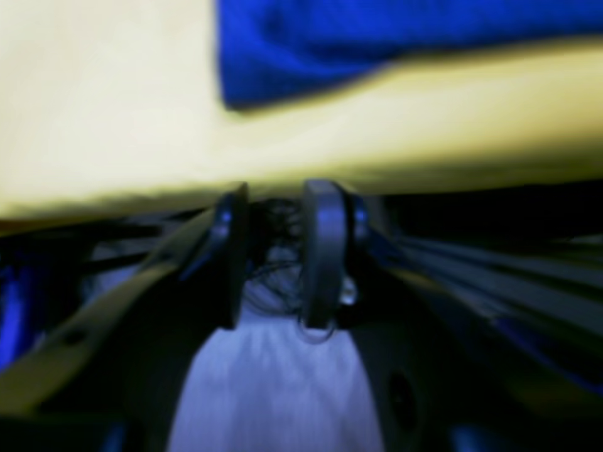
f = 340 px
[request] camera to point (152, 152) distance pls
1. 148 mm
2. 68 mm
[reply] 1.
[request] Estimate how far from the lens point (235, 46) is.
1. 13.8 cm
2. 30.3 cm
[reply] 1.
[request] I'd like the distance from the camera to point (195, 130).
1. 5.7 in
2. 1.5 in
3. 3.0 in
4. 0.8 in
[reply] 1.
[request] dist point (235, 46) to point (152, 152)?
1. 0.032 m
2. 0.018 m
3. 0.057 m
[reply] 3.
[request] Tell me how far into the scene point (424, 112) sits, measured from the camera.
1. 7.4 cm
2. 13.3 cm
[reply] 2.
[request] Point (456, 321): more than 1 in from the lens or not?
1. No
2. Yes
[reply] 2.
